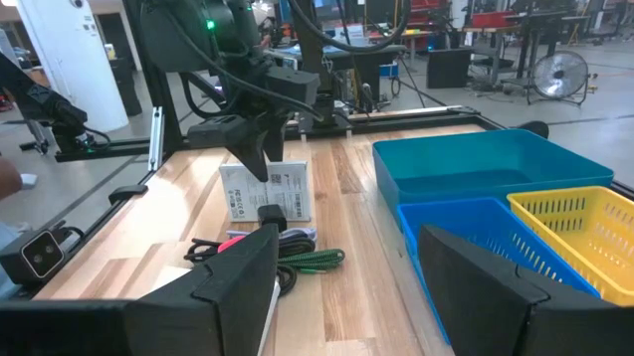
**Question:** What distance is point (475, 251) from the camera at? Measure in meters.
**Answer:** Approximately 0.082 m

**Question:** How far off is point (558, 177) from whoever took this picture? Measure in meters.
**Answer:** Approximately 0.446 m

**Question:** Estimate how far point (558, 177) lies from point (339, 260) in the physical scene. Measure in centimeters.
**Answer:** Approximately 33.8 cm

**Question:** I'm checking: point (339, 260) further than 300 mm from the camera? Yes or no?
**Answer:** Yes

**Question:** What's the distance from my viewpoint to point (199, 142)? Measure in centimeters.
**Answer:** Approximately 32.7 cm

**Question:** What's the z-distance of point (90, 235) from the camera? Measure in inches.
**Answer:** Approximately 18.2 in

